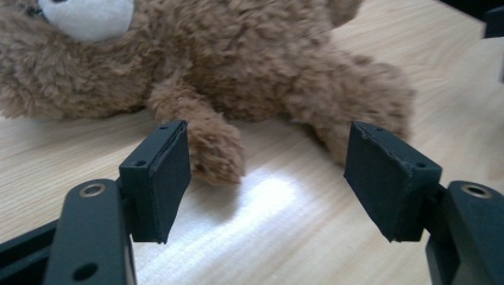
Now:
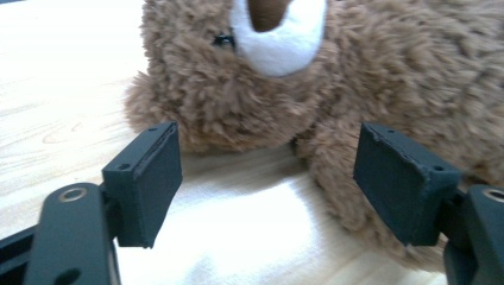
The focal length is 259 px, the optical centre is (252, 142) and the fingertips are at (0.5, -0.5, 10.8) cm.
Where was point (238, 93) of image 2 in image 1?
[60, 57]
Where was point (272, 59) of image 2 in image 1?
[78, 26]
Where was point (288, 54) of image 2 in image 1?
[89, 20]
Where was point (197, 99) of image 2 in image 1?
[26, 65]
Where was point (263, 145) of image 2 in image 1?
[104, 104]
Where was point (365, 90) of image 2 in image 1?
[177, 51]
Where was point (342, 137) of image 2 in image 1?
[169, 91]
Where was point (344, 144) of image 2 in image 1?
[170, 97]
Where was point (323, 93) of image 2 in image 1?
[144, 55]
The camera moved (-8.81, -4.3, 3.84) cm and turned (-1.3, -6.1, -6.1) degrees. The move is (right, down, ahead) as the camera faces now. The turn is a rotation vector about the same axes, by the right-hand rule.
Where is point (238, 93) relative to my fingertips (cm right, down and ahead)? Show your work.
Same point in image 1: (60, 57)
Lens distortion: small
With the camera's turn undone = (60, 57) rotated by (1.3, 6.1, 6.1) degrees = (108, 39)
Parallax in x = 108 - 238 = -130 px
Pixels from centre = 108 - 252 = -144 px
Depth = (focal length * move right - pixels from centre * move ahead) / parallax = (259 * (-8.81) - (-144) * 3.84) / (-130) = (-2281.79 - (-552.96)) / (-130) = -1728.83 / (-130) = 13.3 cm
Right of the camera = (x - centre x) * depth / focal length = (238 - 252) * 13.3 / 259 = -0.7 cm
Down from the camera = (y - centre y) * depth / focal length = (93 - 142) * 13.3 / 259 = -2.5 cm
Offset = (right, down, depth) - fingertips = (-0.7, -2.5, 13.3) - (0.5, -0.5, 10.8) = (-1.2, -2.0, 2.5) cm
Would the fingertips close on that exact spot? no
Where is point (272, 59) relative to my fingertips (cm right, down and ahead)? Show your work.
Same point in image 1: (78, 26)
Lens distortion: small
With the camera's turn undone = (78, 26) rotated by (1.3, 6.1, 6.1) degrees = (126, 10)
Parallax in x = 126 - 272 = -146 px
Pixels from centre = 126 - 252 = -126 px
Depth = (focal length * move right - pixels from centre * move ahead) / parallax = (259 * (-8.81) - (-126) * 3.84) / (-146) = (-2281.79 - (-483.84)) / (-146) = -1797.95 / (-146) = 12.3 cm
Right of the camera = (x - centre x) * depth / focal length = (272 - 252) * 12.3 / 259 = 0.9 cm
Down from the camera = (y - centre y) * depth / focal length = (59 - 142) * 12.3 / 259 = -3.9 cm
Offset = (right, down, depth) - fingertips = (0.9, -3.9, 12.3) - (0.5, -0.5, 10.8) = (0.4, -3.4, 1.5) cm
Would the fingertips close on that exact spot? no
